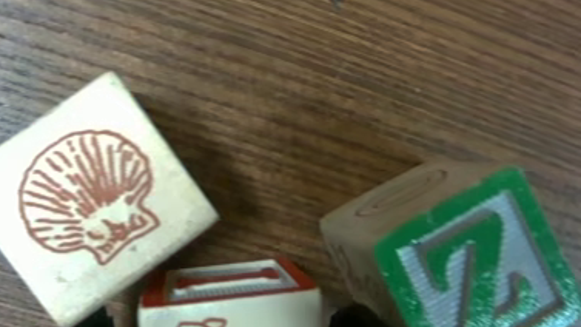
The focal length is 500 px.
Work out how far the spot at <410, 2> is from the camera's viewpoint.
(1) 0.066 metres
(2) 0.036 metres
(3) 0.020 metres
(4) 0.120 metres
4
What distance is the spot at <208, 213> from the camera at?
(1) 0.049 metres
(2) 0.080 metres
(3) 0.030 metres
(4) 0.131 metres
2
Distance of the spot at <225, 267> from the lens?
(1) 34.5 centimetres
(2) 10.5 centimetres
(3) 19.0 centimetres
2
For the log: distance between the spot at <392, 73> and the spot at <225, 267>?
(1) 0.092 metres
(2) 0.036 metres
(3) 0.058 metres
3
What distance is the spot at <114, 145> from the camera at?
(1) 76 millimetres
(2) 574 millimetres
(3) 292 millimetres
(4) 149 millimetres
1
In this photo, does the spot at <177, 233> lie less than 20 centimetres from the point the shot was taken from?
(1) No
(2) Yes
2
